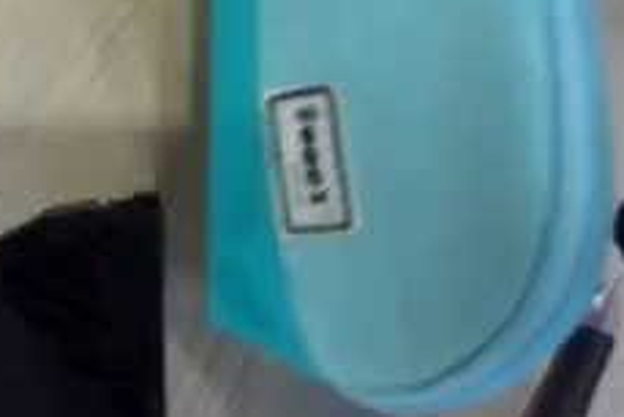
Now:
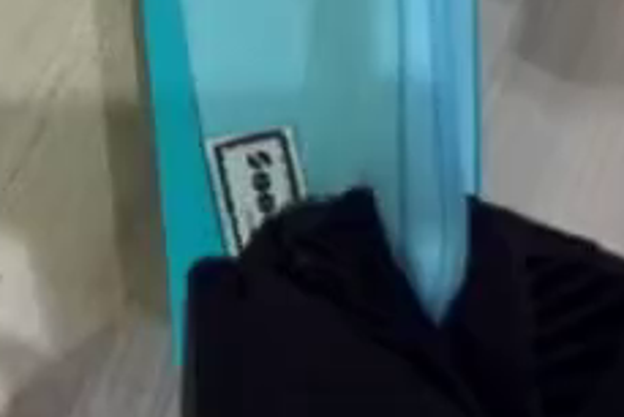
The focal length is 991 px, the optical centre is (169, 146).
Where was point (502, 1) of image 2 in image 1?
hidden
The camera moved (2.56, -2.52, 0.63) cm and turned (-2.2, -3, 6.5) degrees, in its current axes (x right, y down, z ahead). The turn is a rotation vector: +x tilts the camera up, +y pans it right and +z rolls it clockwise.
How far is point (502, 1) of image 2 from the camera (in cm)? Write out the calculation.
Match in image 1: hidden, so can't triangulate
Depth by eye ≈ 28.5 cm
